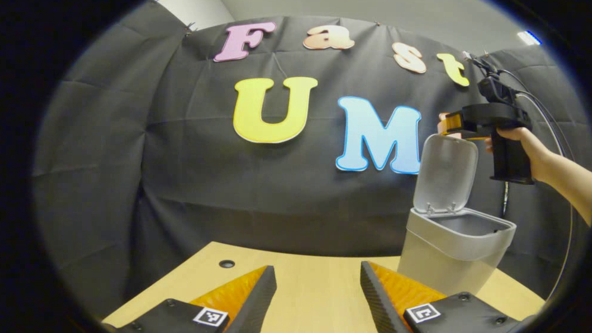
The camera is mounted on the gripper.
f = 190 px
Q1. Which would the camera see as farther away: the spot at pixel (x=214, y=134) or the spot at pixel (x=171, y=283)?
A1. the spot at pixel (x=214, y=134)

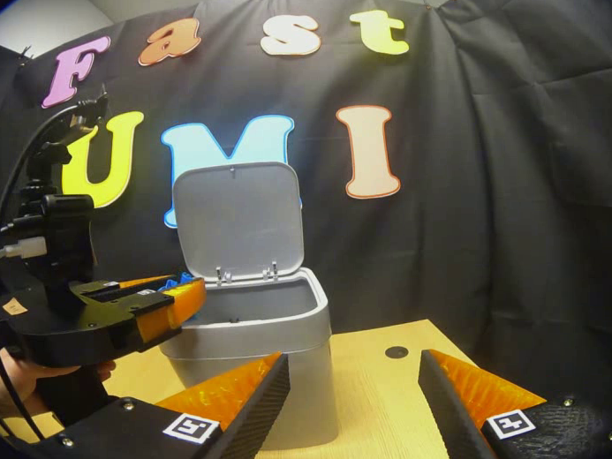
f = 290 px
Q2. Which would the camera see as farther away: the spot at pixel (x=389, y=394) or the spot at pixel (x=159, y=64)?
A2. the spot at pixel (x=159, y=64)

